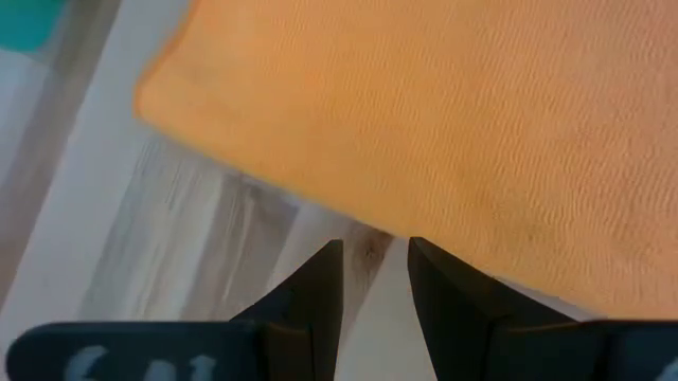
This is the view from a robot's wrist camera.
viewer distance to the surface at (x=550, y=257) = 13.2 cm
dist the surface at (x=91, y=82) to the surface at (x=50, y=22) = 3.4 cm
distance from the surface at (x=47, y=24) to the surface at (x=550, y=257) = 26.2 cm
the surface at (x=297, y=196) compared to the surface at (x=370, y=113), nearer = The surface at (x=370, y=113)
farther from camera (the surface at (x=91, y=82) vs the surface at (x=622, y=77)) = The surface at (x=91, y=82)
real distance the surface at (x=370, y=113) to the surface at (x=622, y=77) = 9.7 cm
